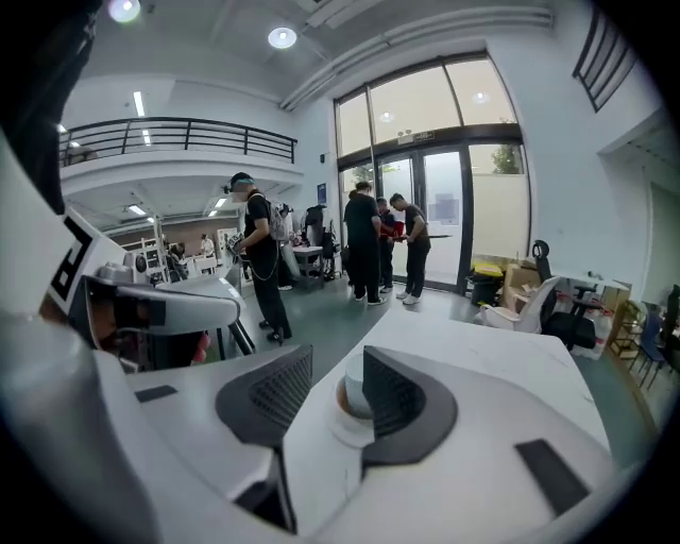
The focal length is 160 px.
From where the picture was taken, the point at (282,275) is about 3.09 metres away.
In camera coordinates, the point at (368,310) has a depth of 2.17 metres.
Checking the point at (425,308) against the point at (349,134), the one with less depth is the point at (425,308).
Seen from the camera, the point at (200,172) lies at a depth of 2.20 metres.
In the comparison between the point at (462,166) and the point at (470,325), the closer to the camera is the point at (470,325).
